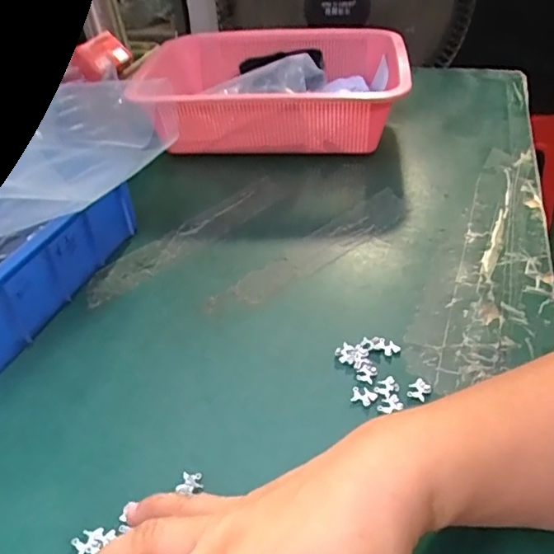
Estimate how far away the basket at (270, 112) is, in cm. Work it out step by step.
Endpoints: (130, 91), (410, 91)
Actual span ≈ 32.6 cm
Apparent span = 410 − 130 = 280 px
Focal length ≈ 520 px
Depth = focal length × actual span ÷ apparent span = 520 × 32.6 ÷ 280 = 60.5 cm
